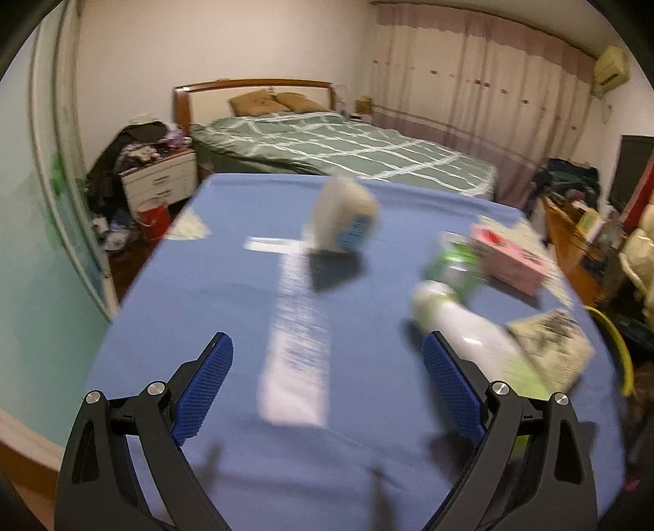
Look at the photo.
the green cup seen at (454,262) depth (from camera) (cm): 20.6
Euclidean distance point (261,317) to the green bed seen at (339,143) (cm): 151.8
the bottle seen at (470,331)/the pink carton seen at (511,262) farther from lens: pink carton
